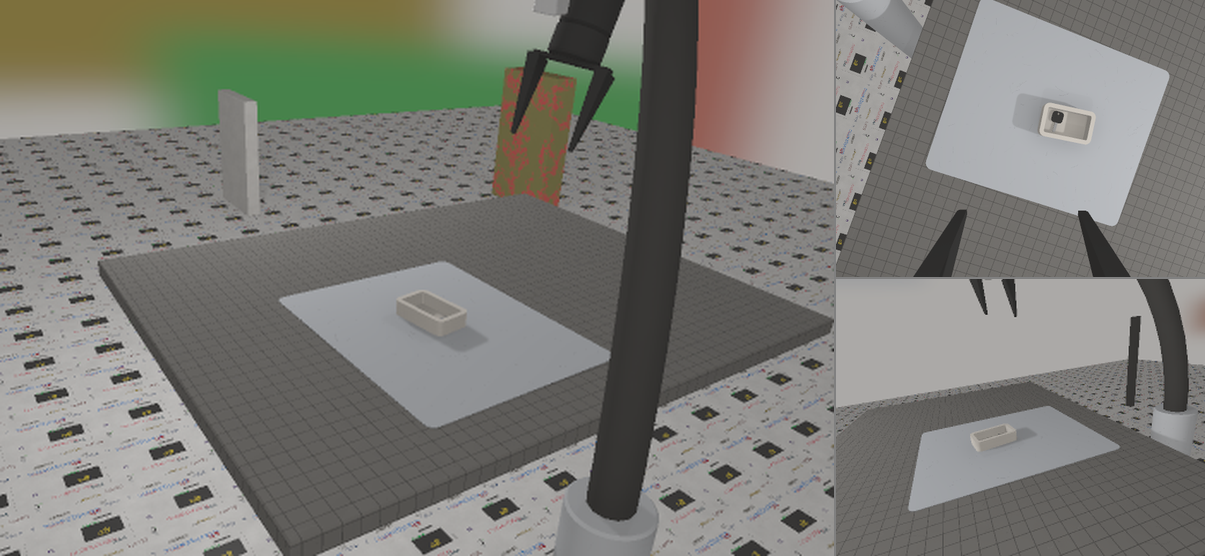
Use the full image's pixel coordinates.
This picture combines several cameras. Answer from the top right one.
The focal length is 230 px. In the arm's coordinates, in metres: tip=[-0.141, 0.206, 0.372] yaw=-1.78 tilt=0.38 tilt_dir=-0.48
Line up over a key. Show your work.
Key: pixel (1056, 119)
Spot straight below the gripper: (1007, 158)
Offset right in the picture ≈ 0.094 m
Offset up in the picture ≈ 0.074 m
Picture right, in the arm's axes = (cos(yaw), sin(yaw)) = (cos(-1.78), sin(-1.78)) = (-0.208, -0.978)
Picture up, in the arm's axes = (-sin(yaw), cos(yaw)) = (0.978, -0.208)
Move = offset right × picture right + offset up × picture up = 0.094 × (-0.208, -0.978) + 0.074 × (0.978, -0.208) = (0.053, -0.107) m
Goal = tip + move = (-0.141, 0.206) + (0.053, -0.107) = (-0.088, 0.099) m
Distance to move = √(0.053² + (-0.107)²) = 0.119 m
Lined up before the move (within 0.02 m)? 0.119 ≥ 0.02, so no
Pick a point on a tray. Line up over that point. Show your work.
Tray: pixel (1070, 124)
Spot straight below the gripper: (1007, 158)
Offset right in the picture ≈ 0.120 m
Offset up in the picture ≈ 0.064 m
Picture right, in the arm's axes = (cos(yaw), sin(yaw)) = (cos(-1.78), sin(-1.78)) = (-0.208, -0.978)
Picture up, in the arm's axes = (-sin(yaw), cos(yaw)) = (0.978, -0.208)
Move = offset right × picture right + offset up × picture up = 0.120 × (-0.208, -0.978) + 0.064 × (0.978, -0.208) = (0.038, -0.131) m
Goal = tip + move = (-0.141, 0.206) + (0.038, -0.131) = (-0.103, 0.075) m
Distance to move = √(0.038² + (-0.131)²) = 0.136 m
Lined up before the move (within 0.02 m)? 0.136 ≥ 0.02, so no
